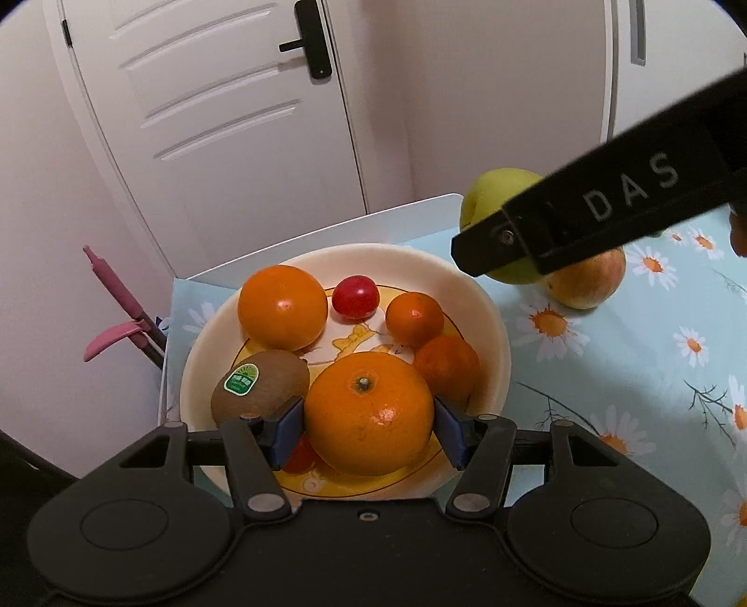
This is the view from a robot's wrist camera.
To make the green apple as far from the camera as the red tomato at pixel (356,296), which way would the green apple need to move, toward the camera or away from the camera?
Answer:
away from the camera
If someone said the green apple is to the right of the red tomato at pixel (356,296) in this photo, would they be right?
Answer:
yes
For a time-of-flight sensor at the lens, would the green apple or the red tomato at pixel (356,296) return its echo earlier? Answer the red tomato at pixel (356,296) or the green apple.
Answer:
the green apple
Measuring each object's horizontal distance from the right edge of the image, which is closer, the red tomato at pixel (356,296) or the green apple?
Answer:
the green apple
